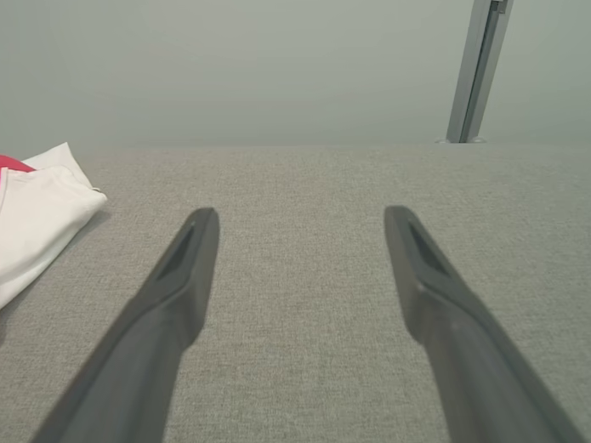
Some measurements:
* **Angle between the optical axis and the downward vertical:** 53°
